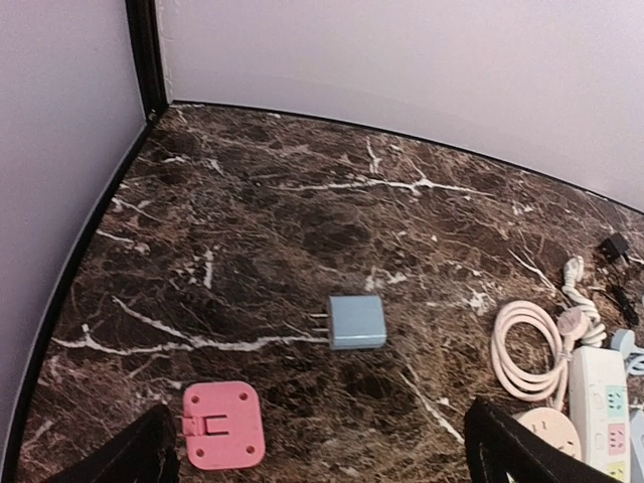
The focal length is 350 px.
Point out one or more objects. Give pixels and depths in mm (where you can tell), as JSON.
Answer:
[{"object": "coiled pink cable", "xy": [529, 347]}, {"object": "pink flat adapter", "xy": [220, 426], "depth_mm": 214}, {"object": "blue-grey plug", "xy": [356, 322], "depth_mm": 264}]

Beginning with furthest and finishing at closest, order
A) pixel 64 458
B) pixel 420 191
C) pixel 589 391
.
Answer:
pixel 420 191
pixel 589 391
pixel 64 458

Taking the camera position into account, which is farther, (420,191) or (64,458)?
(420,191)

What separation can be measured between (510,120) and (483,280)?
270mm

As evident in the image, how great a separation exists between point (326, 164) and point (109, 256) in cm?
26.0

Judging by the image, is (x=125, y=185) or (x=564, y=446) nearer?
(x=564, y=446)

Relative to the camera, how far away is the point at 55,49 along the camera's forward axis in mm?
229

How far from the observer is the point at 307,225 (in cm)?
34.5

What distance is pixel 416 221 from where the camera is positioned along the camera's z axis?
369 mm

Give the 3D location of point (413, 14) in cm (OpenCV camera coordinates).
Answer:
(12.0, -27.4, 34.1)

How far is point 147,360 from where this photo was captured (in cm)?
24.6

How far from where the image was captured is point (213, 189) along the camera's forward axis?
35.6 centimetres

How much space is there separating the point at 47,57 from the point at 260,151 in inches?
10.32

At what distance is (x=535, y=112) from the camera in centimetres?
41.6

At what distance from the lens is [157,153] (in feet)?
1.23

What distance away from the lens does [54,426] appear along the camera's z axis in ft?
0.65

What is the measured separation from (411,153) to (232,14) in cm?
29.5

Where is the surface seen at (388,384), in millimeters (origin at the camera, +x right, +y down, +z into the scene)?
(62, 117, 264)
